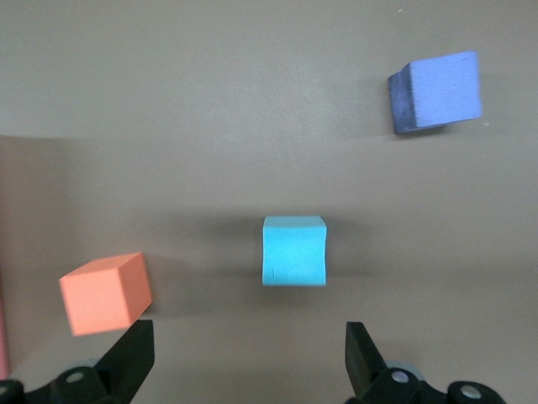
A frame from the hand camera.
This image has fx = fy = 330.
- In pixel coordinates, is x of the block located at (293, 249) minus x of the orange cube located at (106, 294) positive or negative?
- positive
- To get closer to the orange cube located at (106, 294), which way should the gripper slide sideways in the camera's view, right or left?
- left
